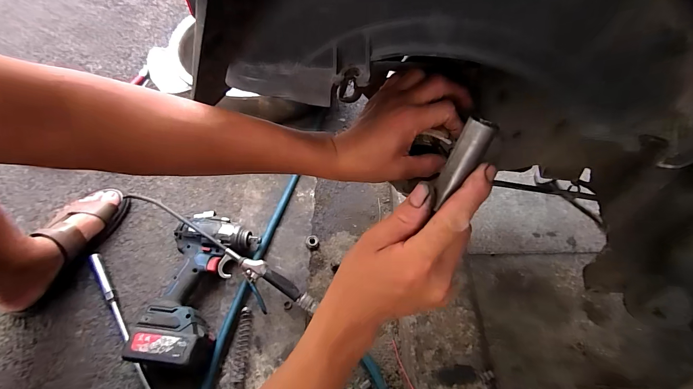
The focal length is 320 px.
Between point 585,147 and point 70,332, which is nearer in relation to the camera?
point 585,147

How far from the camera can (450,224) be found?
0.680 ft

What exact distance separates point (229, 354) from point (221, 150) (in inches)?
15.06

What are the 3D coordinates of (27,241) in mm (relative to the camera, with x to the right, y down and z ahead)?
(-496, 73, 494)

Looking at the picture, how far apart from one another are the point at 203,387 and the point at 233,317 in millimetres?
108

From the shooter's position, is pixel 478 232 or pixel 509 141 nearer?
pixel 509 141

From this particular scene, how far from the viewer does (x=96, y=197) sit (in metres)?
0.633

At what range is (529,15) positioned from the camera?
20.0 cm

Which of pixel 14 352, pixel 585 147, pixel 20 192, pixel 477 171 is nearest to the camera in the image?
pixel 477 171

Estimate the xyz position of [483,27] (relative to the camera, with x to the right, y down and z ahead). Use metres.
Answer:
(0.090, -0.111, 0.210)

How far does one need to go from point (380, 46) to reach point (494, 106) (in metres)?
0.183

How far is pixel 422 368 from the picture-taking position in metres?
0.471

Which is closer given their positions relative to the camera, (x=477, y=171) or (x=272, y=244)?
(x=477, y=171)

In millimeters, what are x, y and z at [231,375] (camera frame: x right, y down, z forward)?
(-182, 288, 505)

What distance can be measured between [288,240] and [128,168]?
366 millimetres

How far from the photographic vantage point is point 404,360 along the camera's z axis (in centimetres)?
48.2

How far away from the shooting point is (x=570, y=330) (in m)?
0.492

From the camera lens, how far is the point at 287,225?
2.128 ft

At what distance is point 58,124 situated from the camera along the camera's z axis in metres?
0.253

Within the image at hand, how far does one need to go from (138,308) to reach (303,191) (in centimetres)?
36.9

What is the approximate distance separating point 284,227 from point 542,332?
0.480 metres

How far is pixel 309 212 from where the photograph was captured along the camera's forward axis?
0.665 meters

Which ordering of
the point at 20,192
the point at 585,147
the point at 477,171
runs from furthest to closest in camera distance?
the point at 20,192, the point at 585,147, the point at 477,171
